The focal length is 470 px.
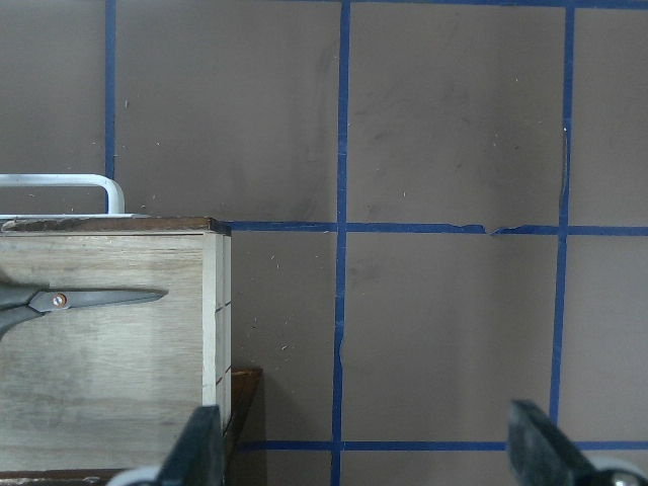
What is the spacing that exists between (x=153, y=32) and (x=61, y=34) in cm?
9.5

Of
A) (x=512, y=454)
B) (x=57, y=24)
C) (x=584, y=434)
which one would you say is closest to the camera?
(x=512, y=454)

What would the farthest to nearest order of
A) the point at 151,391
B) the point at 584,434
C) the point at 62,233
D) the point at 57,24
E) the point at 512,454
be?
1. the point at 584,434
2. the point at 57,24
3. the point at 151,391
4. the point at 62,233
5. the point at 512,454

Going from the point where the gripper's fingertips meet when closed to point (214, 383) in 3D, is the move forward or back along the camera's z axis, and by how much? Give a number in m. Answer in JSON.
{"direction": "forward", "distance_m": 0.169}

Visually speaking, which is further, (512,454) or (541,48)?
(541,48)

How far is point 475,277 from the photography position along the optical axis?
0.505 meters

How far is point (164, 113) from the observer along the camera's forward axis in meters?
0.489

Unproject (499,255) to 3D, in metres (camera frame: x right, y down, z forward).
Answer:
(0.187, 0.012, 0.505)

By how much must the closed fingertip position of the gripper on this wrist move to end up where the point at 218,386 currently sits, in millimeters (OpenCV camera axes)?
(-90, 45, 180)

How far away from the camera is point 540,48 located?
493mm

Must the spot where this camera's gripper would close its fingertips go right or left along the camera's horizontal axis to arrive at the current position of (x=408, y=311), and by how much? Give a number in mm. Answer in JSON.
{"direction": "right", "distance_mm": 77}

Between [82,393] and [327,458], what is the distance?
10.45 inches

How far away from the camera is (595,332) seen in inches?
20.14

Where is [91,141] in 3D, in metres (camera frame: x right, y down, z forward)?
(-0.244, -0.108, 0.490)

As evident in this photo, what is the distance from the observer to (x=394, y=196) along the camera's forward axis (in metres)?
0.499

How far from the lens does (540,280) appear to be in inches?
19.96

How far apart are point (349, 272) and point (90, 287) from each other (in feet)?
0.814

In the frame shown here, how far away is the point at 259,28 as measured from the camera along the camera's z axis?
485 mm

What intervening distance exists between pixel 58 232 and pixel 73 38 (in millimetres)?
272

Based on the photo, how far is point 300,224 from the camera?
19.62 inches

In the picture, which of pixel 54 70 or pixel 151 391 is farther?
pixel 54 70

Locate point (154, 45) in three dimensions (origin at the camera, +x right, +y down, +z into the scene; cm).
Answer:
(-17.6, -20.6, 48.5)

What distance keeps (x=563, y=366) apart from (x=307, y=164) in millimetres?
354

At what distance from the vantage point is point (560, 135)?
498mm

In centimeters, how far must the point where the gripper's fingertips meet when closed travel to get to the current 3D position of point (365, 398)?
36.8

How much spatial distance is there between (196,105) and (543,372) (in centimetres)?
46.8

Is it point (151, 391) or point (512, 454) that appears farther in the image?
point (151, 391)
